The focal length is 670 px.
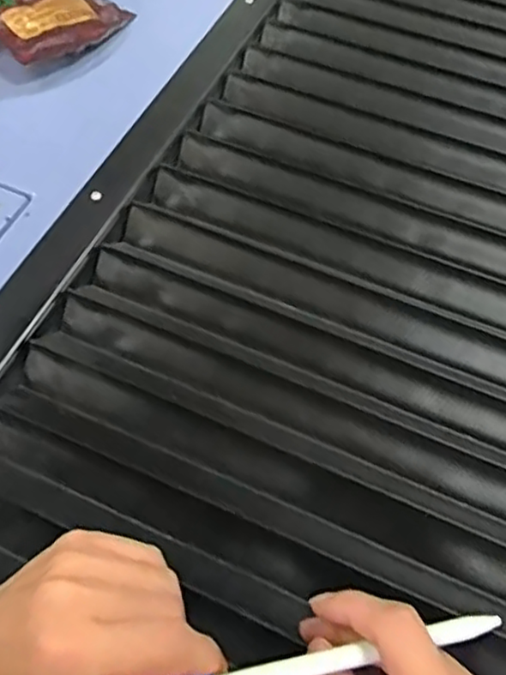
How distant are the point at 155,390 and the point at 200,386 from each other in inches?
1.14

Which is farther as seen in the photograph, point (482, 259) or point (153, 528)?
point (482, 259)

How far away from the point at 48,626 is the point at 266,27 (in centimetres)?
54.3

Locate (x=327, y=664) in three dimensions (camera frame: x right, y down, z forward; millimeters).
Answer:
(31, 137, 290)

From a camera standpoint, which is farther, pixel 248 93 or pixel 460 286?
pixel 248 93

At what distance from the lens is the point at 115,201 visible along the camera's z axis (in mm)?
508

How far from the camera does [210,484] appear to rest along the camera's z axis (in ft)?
1.36

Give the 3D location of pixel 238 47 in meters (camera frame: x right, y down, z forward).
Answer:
(-0.013, -0.271, 0.605)

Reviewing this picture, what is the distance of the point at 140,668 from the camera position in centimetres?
26.4

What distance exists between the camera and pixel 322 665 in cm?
29.1

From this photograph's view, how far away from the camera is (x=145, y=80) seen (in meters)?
0.58

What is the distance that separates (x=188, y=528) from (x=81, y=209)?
249mm

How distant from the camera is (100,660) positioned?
26.1 cm

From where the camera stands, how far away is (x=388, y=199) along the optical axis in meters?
0.51

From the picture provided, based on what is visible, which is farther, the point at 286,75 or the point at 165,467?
the point at 286,75

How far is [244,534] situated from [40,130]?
36.7 cm

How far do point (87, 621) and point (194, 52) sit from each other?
49.6cm

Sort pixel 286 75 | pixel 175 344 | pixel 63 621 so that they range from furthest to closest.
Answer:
pixel 286 75 > pixel 175 344 > pixel 63 621

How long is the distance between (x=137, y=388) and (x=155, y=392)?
0.041 ft

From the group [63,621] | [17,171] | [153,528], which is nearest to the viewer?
[63,621]

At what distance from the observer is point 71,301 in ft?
1.53

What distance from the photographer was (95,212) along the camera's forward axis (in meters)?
0.50

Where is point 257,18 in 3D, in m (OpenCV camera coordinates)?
(0.004, -0.309, 0.625)
